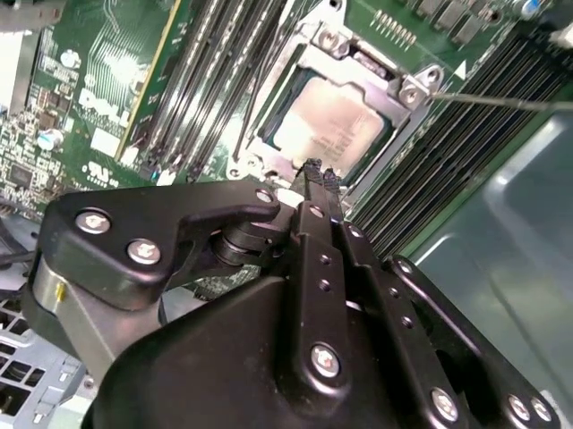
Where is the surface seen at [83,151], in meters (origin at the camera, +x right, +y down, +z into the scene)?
(-0.108, -0.033, 0.190)

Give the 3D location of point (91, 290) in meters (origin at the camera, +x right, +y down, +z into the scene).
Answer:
(-0.038, 0.015, 0.068)

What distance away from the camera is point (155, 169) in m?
0.18

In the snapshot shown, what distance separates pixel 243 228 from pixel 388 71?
10.7 cm

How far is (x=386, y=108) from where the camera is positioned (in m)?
0.17

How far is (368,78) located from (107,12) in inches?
4.69

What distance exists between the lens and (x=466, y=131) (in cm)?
17.7

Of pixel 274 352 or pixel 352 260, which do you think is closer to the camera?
pixel 274 352

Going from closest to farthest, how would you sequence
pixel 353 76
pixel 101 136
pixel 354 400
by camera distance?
pixel 354 400 < pixel 353 76 < pixel 101 136

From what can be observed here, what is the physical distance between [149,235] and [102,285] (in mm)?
14

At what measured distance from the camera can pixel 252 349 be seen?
6.7 centimetres

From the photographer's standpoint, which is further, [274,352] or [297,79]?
[297,79]

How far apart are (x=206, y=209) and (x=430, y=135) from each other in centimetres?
13.2

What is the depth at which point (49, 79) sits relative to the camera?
17.0cm

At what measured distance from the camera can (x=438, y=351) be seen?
0.330ft

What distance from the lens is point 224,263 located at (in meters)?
0.11

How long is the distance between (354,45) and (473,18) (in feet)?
0.16

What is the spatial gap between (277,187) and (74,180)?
0.380 feet

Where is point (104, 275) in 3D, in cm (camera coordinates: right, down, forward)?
(-3.4, 1.2, 6.6)

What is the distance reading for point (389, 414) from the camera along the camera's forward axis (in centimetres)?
6.7

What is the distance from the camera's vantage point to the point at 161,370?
0.06 meters

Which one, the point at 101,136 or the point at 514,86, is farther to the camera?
the point at 101,136

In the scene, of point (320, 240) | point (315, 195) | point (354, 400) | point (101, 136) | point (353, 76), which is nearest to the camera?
point (354, 400)
